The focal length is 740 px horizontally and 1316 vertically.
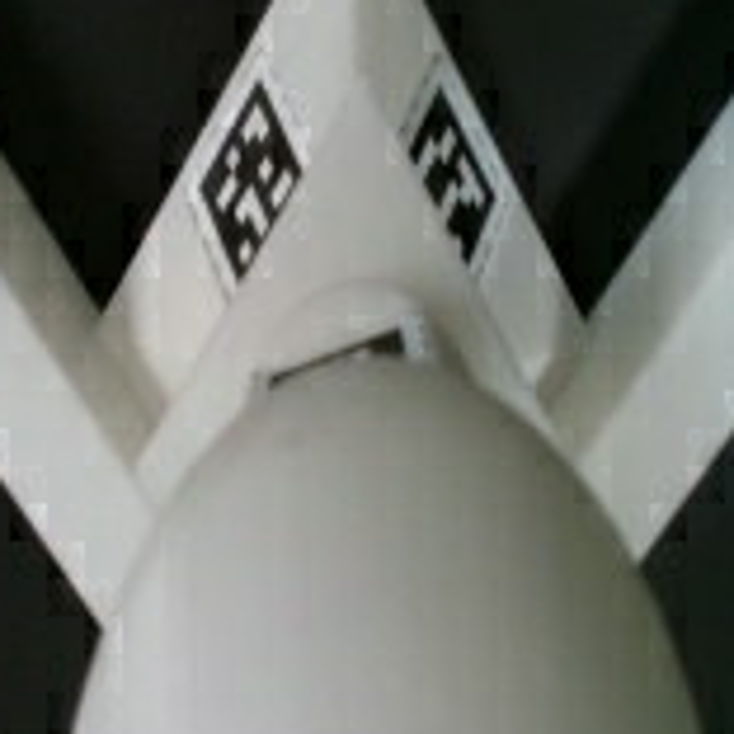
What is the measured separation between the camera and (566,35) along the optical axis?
0.184m

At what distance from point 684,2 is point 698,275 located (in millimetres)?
42

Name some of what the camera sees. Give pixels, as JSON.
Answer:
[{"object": "bulb", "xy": [388, 609]}]

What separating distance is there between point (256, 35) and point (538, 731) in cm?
12.7

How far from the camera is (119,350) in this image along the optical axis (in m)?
0.175

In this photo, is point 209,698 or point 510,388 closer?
point 209,698

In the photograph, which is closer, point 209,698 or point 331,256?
point 209,698

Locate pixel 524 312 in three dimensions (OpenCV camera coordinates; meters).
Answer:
(0.037, -0.007, 0.177)

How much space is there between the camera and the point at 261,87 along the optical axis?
0.167 metres

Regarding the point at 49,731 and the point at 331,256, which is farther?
the point at 49,731

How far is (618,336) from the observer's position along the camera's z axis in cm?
18.0

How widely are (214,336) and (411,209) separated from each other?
3.5cm

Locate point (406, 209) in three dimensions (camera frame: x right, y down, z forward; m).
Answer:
(0.007, -0.015, 0.123)

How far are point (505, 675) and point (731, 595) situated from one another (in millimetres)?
173

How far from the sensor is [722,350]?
0.166 metres

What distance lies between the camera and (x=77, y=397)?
0.507ft

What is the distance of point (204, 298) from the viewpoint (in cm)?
17.1

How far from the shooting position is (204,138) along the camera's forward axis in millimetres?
171
